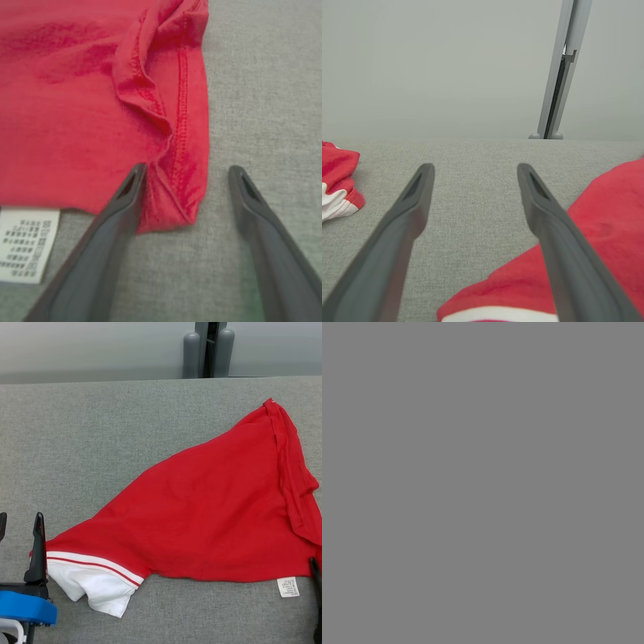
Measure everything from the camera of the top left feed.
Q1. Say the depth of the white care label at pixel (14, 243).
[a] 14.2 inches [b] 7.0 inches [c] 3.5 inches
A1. [c]

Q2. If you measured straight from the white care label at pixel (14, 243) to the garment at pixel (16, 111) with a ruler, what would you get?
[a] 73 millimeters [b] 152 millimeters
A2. [a]

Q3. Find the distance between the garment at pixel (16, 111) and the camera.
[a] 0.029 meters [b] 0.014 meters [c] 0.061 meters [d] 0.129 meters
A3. [d]

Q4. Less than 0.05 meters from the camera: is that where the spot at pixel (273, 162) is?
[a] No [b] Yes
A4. [a]

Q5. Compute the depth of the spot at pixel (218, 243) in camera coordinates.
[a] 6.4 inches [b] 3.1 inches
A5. [b]

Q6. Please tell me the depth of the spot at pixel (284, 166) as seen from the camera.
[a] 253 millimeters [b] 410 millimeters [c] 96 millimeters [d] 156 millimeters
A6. [c]

